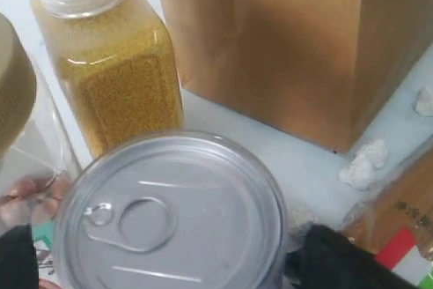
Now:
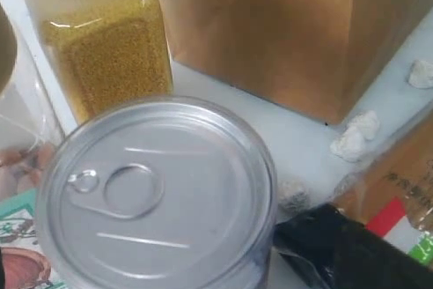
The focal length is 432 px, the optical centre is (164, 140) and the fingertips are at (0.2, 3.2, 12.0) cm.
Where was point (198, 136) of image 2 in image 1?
[209, 169]
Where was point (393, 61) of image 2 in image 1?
[400, 88]
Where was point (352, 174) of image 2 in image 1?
[362, 202]
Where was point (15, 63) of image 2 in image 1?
[35, 101]
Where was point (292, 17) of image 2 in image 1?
[299, 50]
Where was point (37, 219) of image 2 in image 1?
[54, 251]
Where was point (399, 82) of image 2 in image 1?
[406, 110]
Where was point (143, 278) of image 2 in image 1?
out of view
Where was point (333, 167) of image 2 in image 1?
[342, 195]
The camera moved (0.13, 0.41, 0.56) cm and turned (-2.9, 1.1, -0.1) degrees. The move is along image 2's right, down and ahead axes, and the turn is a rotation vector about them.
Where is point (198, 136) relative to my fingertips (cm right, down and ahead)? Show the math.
Match in image 1: (209, 169)
Lens distortion: small, but the shift is too small to rely on once the turn is undone
Depth ≈ 14.3 cm
Right of the camera = (x − centre x) × depth ÷ focal length = (198 − 164) × 14.3 ÷ 432 = 1.1 cm
Down from the camera = (y − centre y) × depth ÷ focal length = (136 − 140) × 14.3 ÷ 432 = -0.1 cm
Offset = (right, down, depth) − fingertips = (1.1, -0.1, 14.3) − (0.2, 3.2, 12.0) = (0.9, -3.3, 2.3) cm
Would closing now pinch that exact spot? no
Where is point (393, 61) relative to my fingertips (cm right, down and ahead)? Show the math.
Match in image 1: (400, 88)
Lens distortion: small
Corrected for the turn = (400, 88) rotated by (2.9, -1.1, 0.1) degrees = (391, 67)
Parallax in y = 67 − 61 = 6 px, too small to triangulate
Depth ≈ 30.6 cm
Right of the camera ≈ 16.0 cm
Down from the camera ≈ -5.5 cm
Offset = (right, down, depth) − fingertips = (16.0, -5.5, 30.6) − (0.2, 3.2, 12.0) = (15.8, -8.7, 18.6) cm
Would closing now pinch that exact spot? no
